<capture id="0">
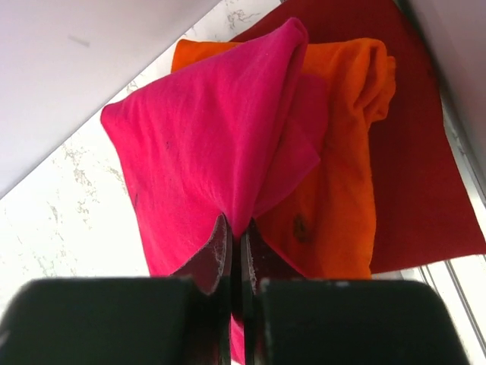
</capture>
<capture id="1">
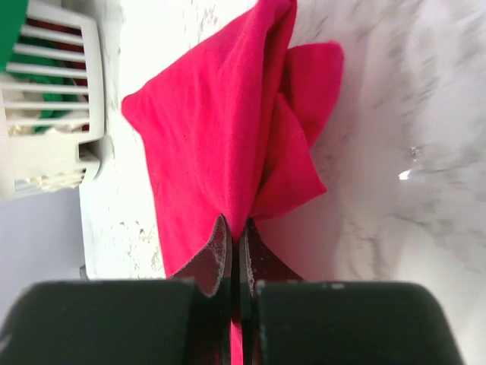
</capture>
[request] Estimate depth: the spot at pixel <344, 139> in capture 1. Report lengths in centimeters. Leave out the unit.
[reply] 16.0
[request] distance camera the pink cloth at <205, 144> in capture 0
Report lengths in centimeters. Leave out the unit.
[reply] 15.4
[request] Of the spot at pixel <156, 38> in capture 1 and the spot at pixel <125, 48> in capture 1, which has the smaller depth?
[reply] spot at pixel <156, 38> in capture 1
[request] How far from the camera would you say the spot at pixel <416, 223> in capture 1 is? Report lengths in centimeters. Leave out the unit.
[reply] 13.8
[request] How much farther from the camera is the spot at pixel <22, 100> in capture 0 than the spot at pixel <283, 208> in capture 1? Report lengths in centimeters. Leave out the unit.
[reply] 16.9
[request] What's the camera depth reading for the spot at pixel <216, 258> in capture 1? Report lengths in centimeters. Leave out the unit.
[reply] 9.2
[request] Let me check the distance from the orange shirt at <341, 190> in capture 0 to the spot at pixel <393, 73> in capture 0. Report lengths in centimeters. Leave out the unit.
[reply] 8.1
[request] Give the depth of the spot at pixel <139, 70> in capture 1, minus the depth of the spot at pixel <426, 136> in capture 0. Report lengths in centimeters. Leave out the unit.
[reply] 14.0
